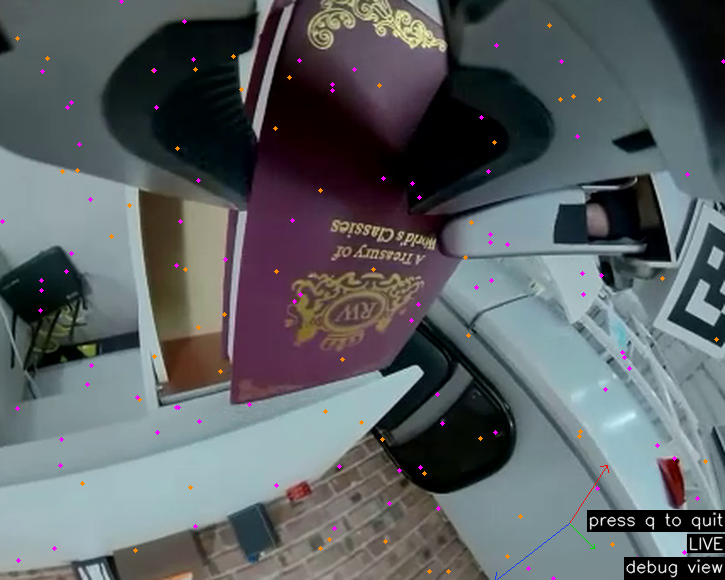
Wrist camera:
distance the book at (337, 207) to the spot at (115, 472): 0.251 metres
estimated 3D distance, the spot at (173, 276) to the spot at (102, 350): 0.783 metres
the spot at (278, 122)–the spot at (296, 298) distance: 0.069 metres
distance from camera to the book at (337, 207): 0.104 metres
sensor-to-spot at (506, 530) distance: 0.460 metres
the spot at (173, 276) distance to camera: 0.312 metres
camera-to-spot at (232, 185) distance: 0.072 metres
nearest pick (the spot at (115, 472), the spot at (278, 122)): The spot at (278, 122)
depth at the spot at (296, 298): 0.111 metres
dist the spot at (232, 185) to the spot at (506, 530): 0.873 metres
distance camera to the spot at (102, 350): 0.640 metres
